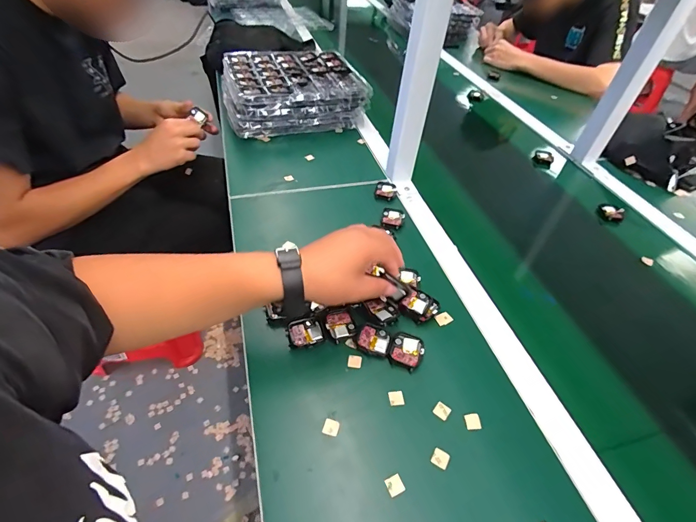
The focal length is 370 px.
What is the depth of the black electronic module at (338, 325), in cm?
46.6
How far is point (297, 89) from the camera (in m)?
0.81
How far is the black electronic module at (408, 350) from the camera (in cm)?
44.7
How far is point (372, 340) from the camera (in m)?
0.45
